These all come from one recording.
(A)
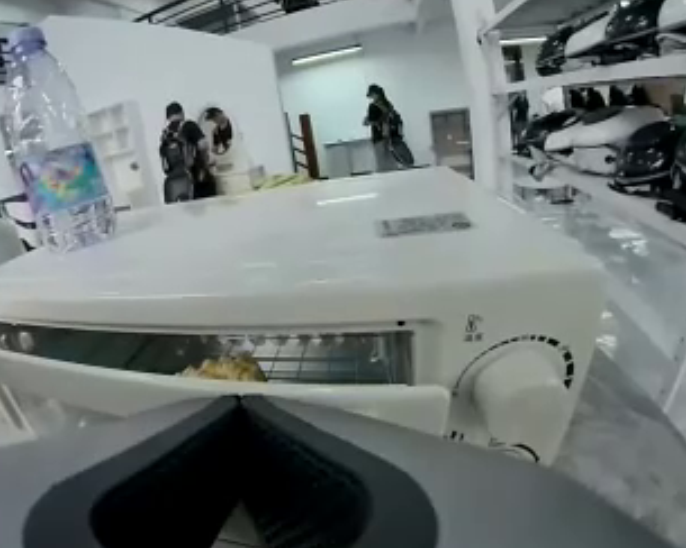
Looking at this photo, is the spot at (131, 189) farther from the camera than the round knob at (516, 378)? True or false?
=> True
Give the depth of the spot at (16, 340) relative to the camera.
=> 0.20 metres
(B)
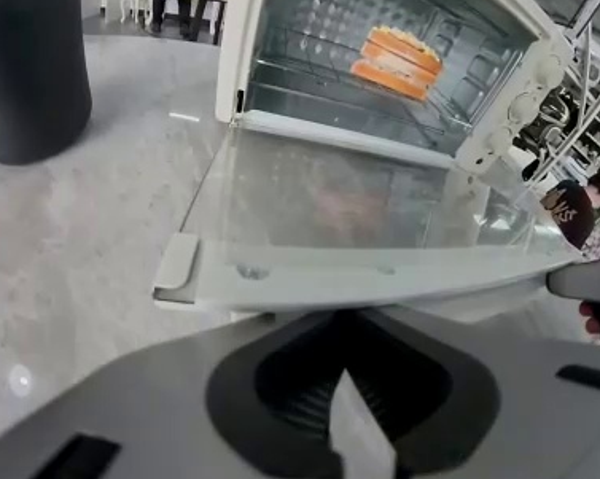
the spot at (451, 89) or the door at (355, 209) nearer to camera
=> The door at (355, 209)
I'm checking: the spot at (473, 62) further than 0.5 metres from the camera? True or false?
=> False
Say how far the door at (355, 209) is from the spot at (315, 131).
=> 0.10 metres
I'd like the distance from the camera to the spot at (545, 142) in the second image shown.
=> 0.83 metres
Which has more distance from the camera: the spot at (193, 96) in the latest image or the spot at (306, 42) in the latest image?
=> The spot at (306, 42) in the latest image
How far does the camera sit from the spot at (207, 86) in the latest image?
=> 0.31 metres
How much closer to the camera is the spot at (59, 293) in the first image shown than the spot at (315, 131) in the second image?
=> 0.11 metres
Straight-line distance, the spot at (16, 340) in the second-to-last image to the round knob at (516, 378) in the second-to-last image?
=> 0.35 metres
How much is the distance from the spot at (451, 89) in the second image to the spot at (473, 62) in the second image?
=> 0.06 metres
